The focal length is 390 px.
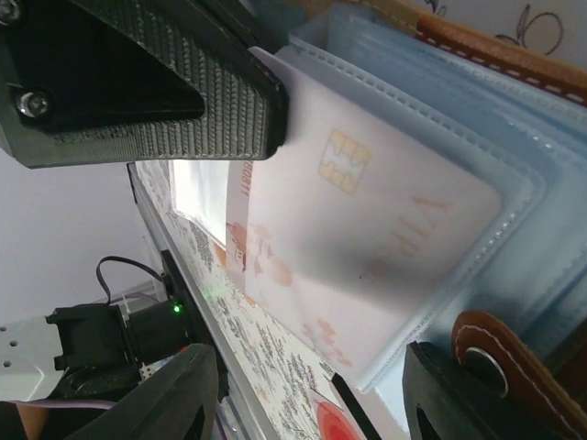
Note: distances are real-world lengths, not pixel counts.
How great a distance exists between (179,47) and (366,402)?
143 millimetres

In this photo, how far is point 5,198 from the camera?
589mm

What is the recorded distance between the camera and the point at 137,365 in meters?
0.412

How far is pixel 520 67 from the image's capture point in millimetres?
65

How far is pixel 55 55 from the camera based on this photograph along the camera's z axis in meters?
0.095

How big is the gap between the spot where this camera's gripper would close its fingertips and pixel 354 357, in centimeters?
1.0

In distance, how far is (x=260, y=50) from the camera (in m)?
0.074

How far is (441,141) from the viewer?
63mm

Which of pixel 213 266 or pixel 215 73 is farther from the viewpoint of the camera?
pixel 213 266

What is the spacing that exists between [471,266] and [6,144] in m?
0.115

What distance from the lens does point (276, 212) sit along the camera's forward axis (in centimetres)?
9.1

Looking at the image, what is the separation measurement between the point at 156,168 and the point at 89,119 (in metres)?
0.360

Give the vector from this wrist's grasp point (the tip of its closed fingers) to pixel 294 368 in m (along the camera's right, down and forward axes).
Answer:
(-0.004, 0.049, 0.128)

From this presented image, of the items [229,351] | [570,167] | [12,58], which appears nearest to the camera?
[570,167]

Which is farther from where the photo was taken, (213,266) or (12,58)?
(213,266)

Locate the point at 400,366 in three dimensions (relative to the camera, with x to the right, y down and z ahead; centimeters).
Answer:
(2.5, 3.4, 9.1)

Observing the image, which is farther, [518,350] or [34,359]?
[34,359]

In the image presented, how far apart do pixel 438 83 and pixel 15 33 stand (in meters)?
0.091

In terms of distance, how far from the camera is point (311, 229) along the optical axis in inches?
3.40

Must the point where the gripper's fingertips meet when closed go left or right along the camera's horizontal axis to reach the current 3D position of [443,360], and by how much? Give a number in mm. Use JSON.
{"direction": "right", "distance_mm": 25}

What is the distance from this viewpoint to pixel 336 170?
75mm

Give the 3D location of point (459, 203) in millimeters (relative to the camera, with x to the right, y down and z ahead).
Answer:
(27, -3, 63)

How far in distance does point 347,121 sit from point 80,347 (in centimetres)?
40.1

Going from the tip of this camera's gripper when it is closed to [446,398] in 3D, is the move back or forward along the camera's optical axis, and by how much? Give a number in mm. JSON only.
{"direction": "back", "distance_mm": 28}

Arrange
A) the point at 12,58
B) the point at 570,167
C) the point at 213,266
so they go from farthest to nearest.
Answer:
the point at 213,266
the point at 12,58
the point at 570,167

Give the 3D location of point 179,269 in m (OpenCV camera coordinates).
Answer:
(-0.140, 0.062, 0.489)

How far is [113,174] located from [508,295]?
0.684 metres
